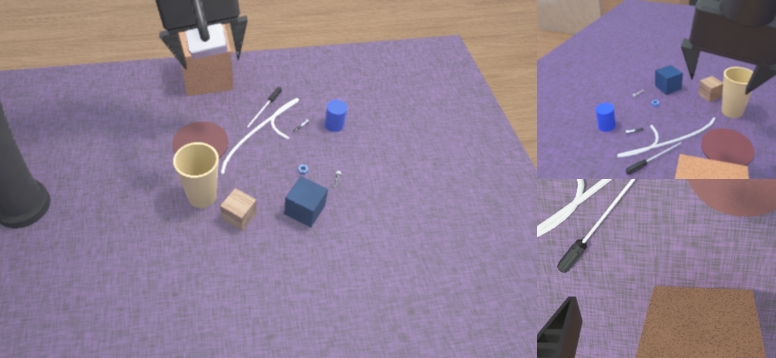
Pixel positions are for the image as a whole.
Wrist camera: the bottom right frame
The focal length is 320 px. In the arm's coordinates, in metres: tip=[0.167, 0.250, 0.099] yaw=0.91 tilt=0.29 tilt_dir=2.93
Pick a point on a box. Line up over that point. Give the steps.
Box: at (701, 355)
Going straight down, the gripper lands at: (698, 187)
Gap right in the picture ≈ 0.011 m
Gap up in the picture ≈ -0.102 m
Picture right, in the arm's axes = (cos(yaw), sin(yaw)) = (cos(0.91), sin(0.91)) = (0.614, 0.790)
Picture up, in the arm's axes = (-sin(yaw), cos(yaw)) = (-0.790, 0.614)
Move = gap right * picture right + gap up * picture up = 0.011 * (0.614, 0.790) + (-0.102) * (-0.790, 0.614) = (0.087, -0.054) m
New position = tip + move = (0.167, 0.250) + (0.087, -0.054) = (0.254, 0.196) m
Distance to move = sqrt(0.087^2 + (-0.054)^2) = 0.102 m
Lined up already (within 0.02 m)? 0.102 >= 0.02, so no
